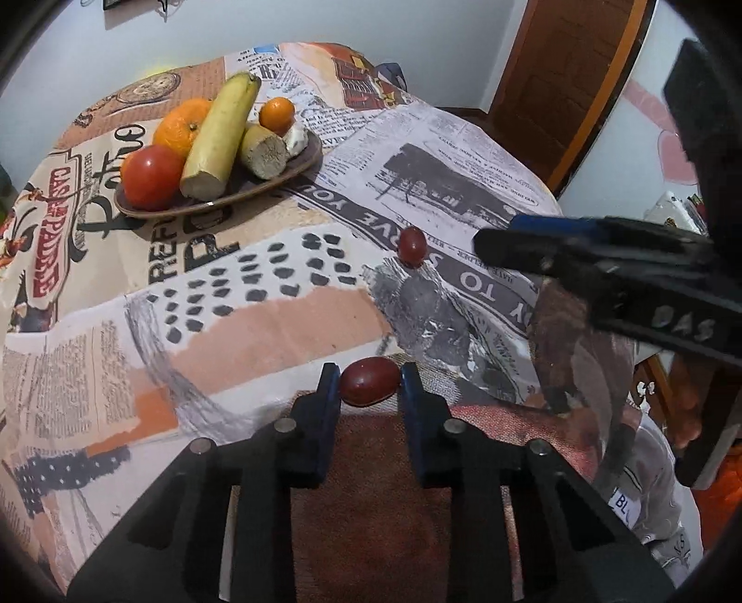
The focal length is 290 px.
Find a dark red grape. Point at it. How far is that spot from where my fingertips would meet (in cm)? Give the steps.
Where the fingertips would meet: at (371, 373), depth ≈ 13.1 cm
Dark red grape: at (370, 381), depth ≈ 11.3 cm
Forward = object depth - fingertip depth = 11.3 - 13.1 = -1.8 cm
Right of the fingertips ≈ -0.1 cm
Down from the fingertips ≈ -0.1 cm
Straight-line distance = √(forward² + right² + down²) = √((-1.8)² + (-0.1)² + (-0.1)²) = 1.8 cm
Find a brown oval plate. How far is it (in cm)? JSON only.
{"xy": [306, 165], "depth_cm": 19.0}
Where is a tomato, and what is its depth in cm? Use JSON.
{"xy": [151, 176], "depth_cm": 13.4}
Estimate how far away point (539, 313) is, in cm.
17.7
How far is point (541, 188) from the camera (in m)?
0.283
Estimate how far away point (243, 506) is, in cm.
4.5
